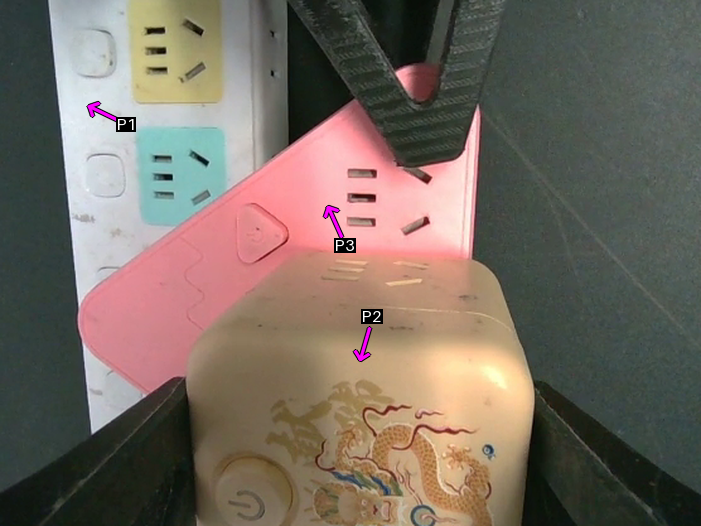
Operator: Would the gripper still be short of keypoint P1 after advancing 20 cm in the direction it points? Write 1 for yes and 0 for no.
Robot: 0
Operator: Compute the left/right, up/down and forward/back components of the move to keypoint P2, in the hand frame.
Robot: 0.1 cm right, then 2.2 cm up, then 1.2 cm back.
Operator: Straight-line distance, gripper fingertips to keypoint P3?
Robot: 5.4 cm.
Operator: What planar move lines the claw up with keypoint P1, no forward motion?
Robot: 9.4 cm left, then 3.8 cm up.
